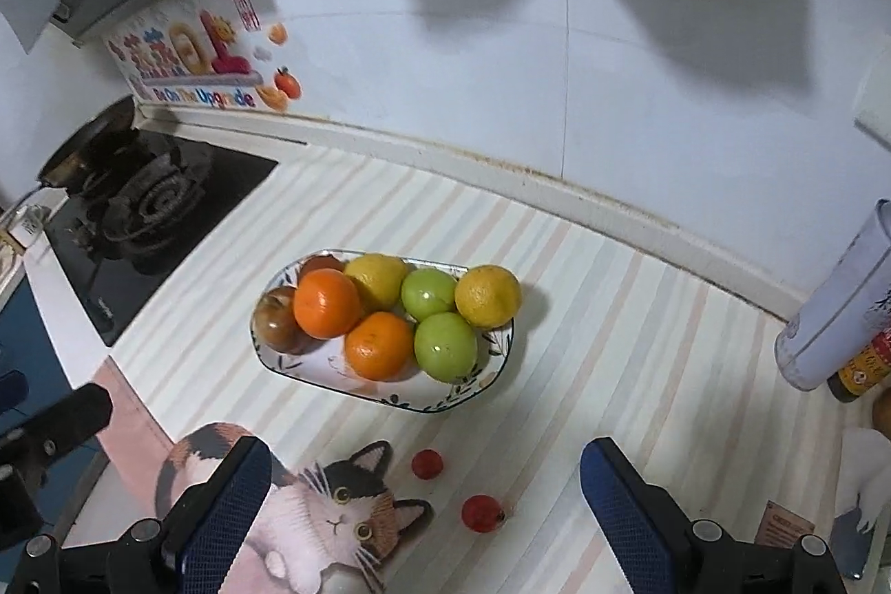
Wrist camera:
Relative to the camera, the orange at [379, 346] sits at a depth of 367 millimetres.
The orange at [379, 346] is approximately 64 millimetres in width.
The actual distance between the patterned oval plate at [321, 365] and the orange at [379, 346] is close to 85 millimetres.
